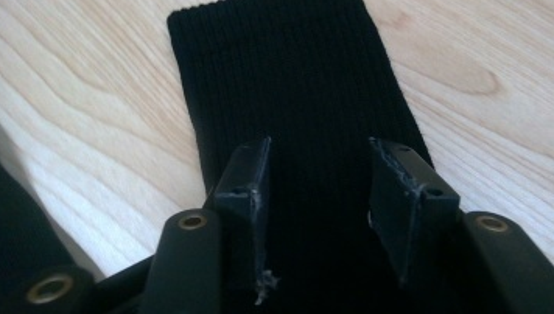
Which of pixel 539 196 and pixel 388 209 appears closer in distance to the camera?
pixel 388 209

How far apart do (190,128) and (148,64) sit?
0.106 ft

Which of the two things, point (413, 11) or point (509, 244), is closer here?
point (509, 244)

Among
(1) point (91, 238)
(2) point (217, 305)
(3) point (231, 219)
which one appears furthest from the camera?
(1) point (91, 238)

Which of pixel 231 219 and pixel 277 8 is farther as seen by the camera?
pixel 277 8

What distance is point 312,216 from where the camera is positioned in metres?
0.094

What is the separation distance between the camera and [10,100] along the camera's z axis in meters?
0.127

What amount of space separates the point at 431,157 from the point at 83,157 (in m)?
0.121

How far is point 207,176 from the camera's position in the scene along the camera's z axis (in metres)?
0.109

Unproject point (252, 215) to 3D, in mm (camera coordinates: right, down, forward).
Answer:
(-5, 12, 71)

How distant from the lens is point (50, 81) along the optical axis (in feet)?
0.421

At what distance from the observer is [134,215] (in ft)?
0.375

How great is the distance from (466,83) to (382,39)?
1.38 inches

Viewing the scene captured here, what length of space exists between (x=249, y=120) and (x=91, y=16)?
86 mm

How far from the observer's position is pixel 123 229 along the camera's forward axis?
0.113 m

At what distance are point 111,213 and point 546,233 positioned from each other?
145 millimetres

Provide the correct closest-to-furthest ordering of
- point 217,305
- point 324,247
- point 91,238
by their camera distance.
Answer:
1. point 217,305
2. point 324,247
3. point 91,238

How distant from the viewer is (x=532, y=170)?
0.372 feet

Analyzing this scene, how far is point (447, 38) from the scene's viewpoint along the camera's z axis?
12.7cm

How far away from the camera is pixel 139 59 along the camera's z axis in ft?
0.424

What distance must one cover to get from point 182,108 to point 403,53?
0.085 m

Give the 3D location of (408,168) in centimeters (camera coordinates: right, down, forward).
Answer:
(3.0, 0.3, 7.7)

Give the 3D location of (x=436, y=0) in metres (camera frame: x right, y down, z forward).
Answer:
(0.064, -0.063, 0.132)
